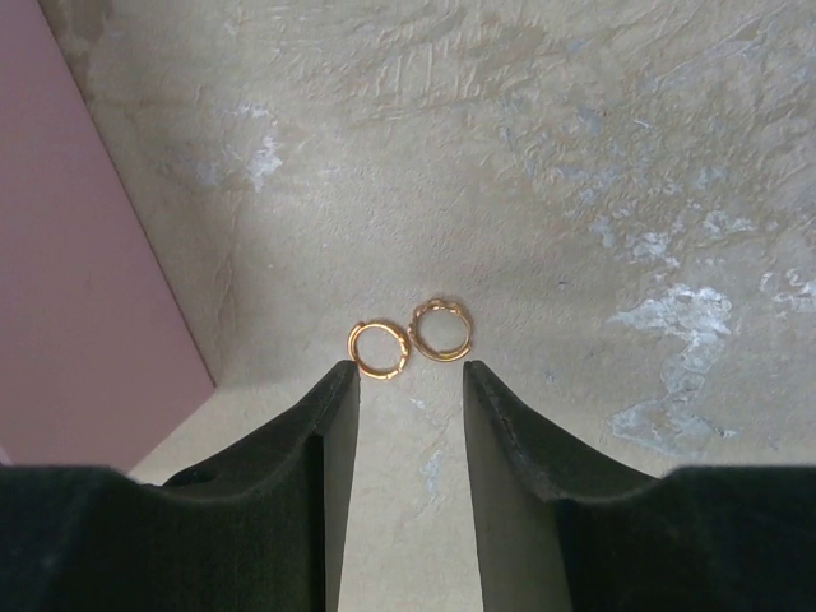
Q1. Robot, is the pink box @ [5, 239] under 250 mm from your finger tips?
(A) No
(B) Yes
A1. (B) Yes

